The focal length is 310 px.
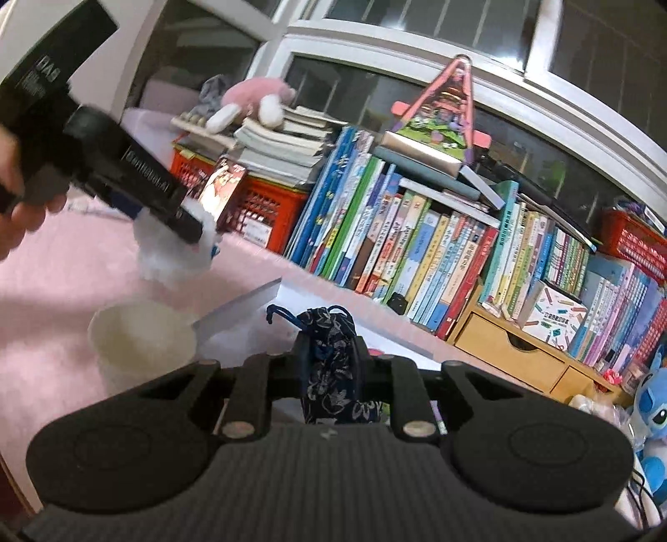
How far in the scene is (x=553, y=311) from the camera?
461mm

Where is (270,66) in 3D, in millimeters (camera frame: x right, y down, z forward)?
(-182, -608, 791)

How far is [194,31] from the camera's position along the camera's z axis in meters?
0.53

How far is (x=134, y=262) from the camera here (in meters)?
0.39

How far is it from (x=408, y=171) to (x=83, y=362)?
22.36 inches

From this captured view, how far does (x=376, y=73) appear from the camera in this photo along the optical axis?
731mm

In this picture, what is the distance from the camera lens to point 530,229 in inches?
20.05

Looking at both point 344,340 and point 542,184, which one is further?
point 542,184

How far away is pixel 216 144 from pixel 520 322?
738mm

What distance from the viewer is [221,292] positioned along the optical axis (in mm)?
416

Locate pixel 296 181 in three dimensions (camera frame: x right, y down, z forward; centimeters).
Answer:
(-6.3, -15.4, 55.4)

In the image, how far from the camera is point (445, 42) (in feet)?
2.22

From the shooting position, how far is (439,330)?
0.56 metres

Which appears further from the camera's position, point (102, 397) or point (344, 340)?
point (102, 397)

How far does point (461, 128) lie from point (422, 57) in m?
0.26

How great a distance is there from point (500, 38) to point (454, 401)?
980mm

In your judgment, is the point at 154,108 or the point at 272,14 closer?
the point at 154,108

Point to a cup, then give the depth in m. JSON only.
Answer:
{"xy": [142, 338], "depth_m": 0.185}
